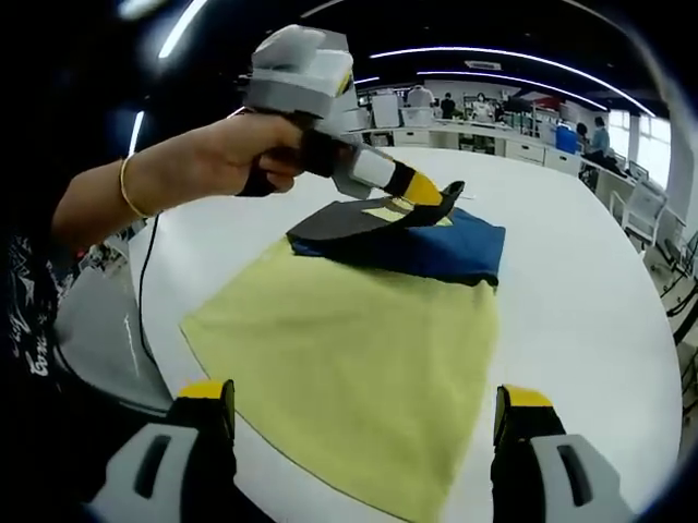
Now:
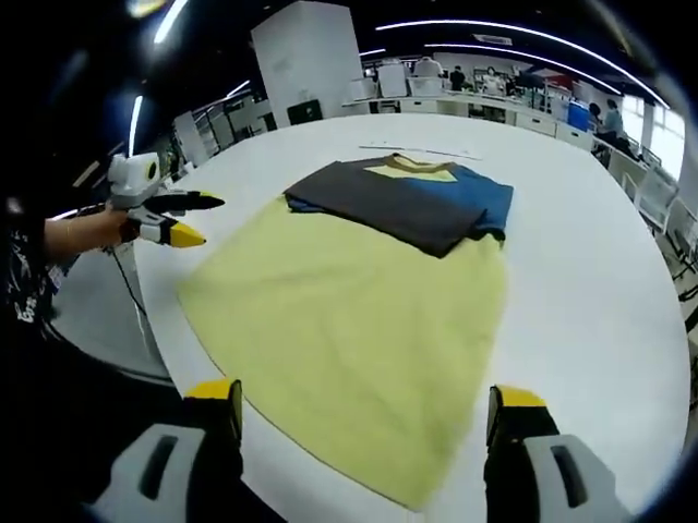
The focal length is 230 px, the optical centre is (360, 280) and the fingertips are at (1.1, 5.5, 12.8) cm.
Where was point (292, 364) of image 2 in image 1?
[302, 401]
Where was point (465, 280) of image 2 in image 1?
[462, 322]
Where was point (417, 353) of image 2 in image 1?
[420, 390]
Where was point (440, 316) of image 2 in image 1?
[440, 356]
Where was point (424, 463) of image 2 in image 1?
[428, 483]
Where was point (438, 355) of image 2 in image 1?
[439, 392]
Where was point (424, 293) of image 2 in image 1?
[425, 335]
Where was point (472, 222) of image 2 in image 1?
[468, 268]
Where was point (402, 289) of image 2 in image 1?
[405, 331]
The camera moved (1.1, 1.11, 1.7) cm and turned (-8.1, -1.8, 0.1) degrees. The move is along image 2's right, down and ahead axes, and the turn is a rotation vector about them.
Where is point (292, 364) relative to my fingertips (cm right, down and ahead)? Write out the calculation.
In image 1: (302, 401)
Lens distortion: too large to triangulate
Estimated depth ≈ 16.0 cm
Right of the camera ≈ -5.1 cm
Down from the camera ≈ 6.4 cm
Offset = (right, down, depth) - fingertips = (-5.1, 6.4, 16.0) - (1.1, 5.5, 12.8) = (-6.2, 0.9, 3.2) cm
Would closing now pinch that exact spot? no
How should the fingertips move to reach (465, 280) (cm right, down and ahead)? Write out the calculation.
In image 1: (462, 322)
Lens distortion: small
Corrected for the turn = (462, 322) rotated by (8.1, 1.8, -0.1) degrees = (469, 289)
Disparity in y = 289 - 280 = 9 px, too small to triangulate
Estimated depth ≈ 18.2 cm
Right of the camera ≈ 8.9 cm
Down from the camera ≈ 0.0 cm
Offset = (right, down, depth) - fingertips = (8.9, 0.0, 18.2) - (1.1, 5.5, 12.8) = (7.8, -5.5, 5.4) cm
Would closing now pinch that exact spot? no
